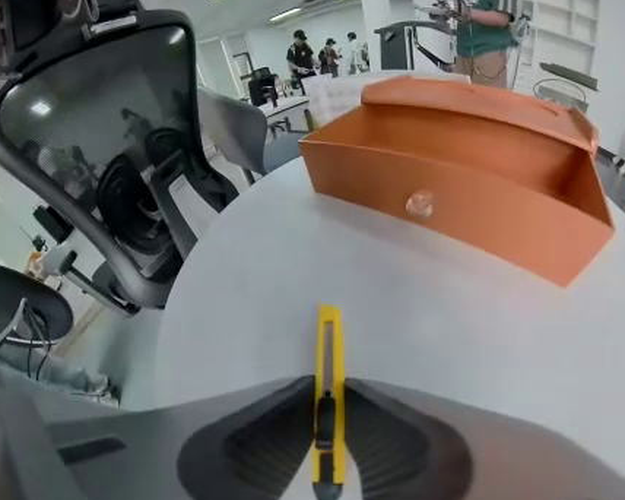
### Tell me whether the box near 462,186 is closer to the camera than pixel 397,104. Return a boolean.
true

### From where this photo was taken, how far away is pixel 278,241? Give it in centimetres.
The depth is 19.3 cm.

### Give me the range from the camera to pixel 459,82. Give it in centimetres.
Roughly 23.0 cm from the viewpoint.

### Estimate the distance from the camera to pixel 143,233. Give it in centimetres.
Around 47.4 cm.

